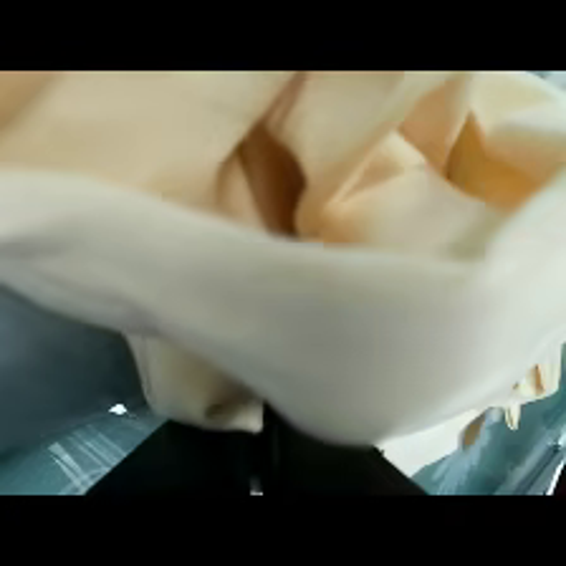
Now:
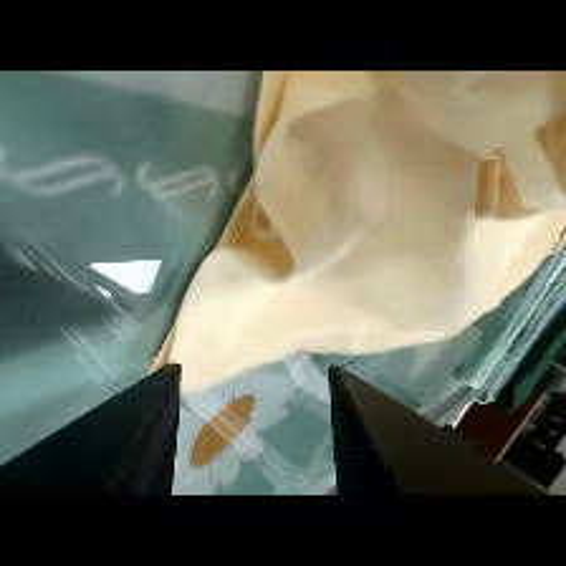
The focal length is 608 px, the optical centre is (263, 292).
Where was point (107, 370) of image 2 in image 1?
out of view
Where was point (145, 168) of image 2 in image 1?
out of view
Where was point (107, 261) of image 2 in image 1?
out of view
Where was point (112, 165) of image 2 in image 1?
out of view
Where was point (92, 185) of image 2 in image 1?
out of view
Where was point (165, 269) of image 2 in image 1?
out of view
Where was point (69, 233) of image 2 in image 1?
out of view
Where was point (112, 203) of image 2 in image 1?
out of view
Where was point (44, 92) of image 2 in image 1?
out of view
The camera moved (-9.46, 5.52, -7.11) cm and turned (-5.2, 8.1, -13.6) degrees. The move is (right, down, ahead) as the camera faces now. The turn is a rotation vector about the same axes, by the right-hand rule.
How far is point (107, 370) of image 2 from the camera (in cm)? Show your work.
Same point in image 1: out of view, so can't triangulate
Depth ~ 18.0 cm
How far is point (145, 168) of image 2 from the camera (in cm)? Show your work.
Same point in image 1: out of view, so can't triangulate
Depth ~ 14.6 cm
